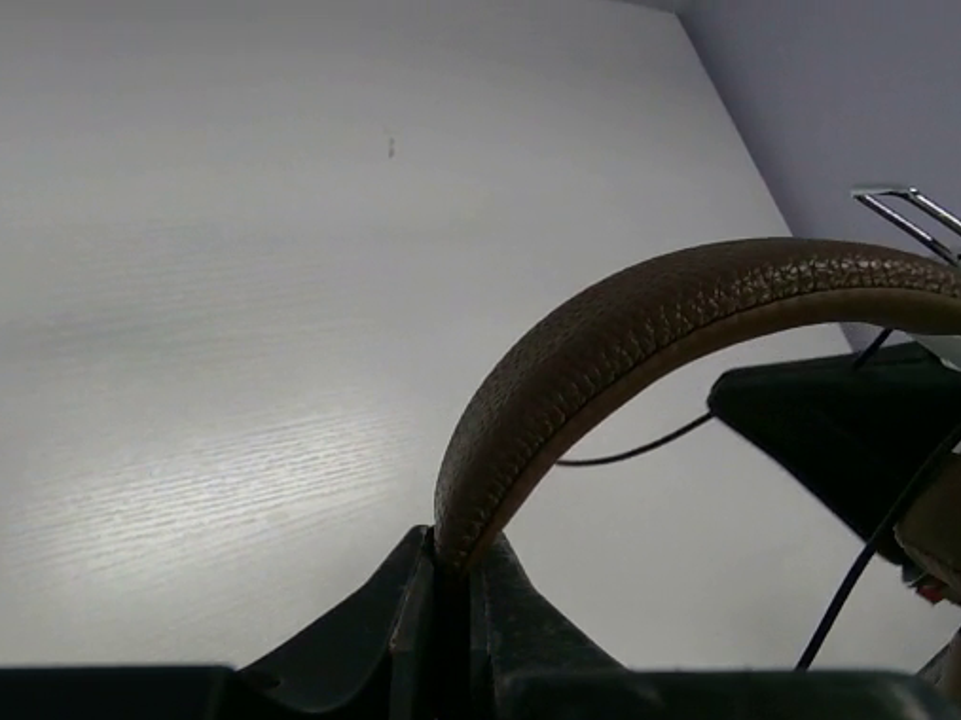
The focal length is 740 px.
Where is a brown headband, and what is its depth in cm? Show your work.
Pixel: (683, 306)
Edges: (442, 467), (910, 256)
Apparent span = sqrt((910 - 442)^2 + (467 - 256)^2) = 513 px
Real span ≈ 8.1 cm
Depth = focal length * real span / apparent span = 740 * 8.1 / 513 = 11.7 cm
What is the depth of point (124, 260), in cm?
38.3
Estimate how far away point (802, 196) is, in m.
0.759
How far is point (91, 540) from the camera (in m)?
0.329
